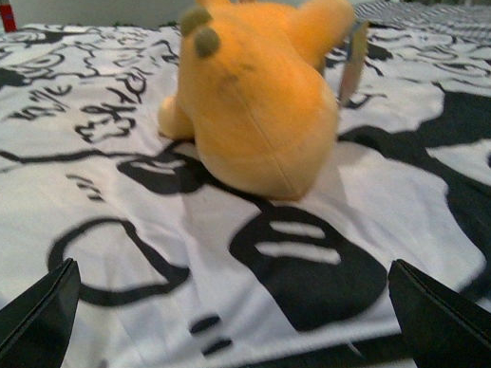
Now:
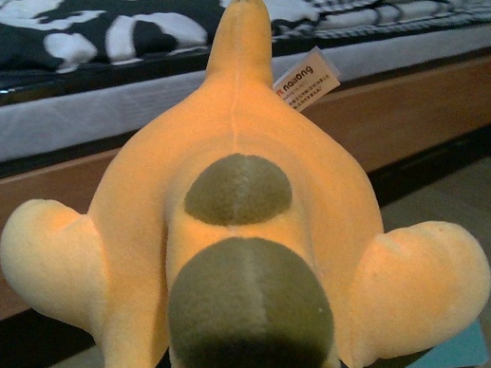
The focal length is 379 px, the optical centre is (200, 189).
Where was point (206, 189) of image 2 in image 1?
moved
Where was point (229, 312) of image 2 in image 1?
moved
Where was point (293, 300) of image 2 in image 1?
on the gripper
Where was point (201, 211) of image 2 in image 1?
moved
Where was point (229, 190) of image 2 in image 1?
moved
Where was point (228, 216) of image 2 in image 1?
moved
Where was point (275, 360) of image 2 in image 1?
on the gripper
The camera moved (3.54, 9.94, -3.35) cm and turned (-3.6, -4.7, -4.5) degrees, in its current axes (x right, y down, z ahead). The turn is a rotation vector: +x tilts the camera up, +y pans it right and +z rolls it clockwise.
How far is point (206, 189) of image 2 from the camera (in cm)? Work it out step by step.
In image 1: it moved, so can't triangulate
Depth by eye ≈ 7.0 cm
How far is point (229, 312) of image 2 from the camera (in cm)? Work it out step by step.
In image 1: it moved, so can't triangulate
Depth by eye ≈ 5.5 cm
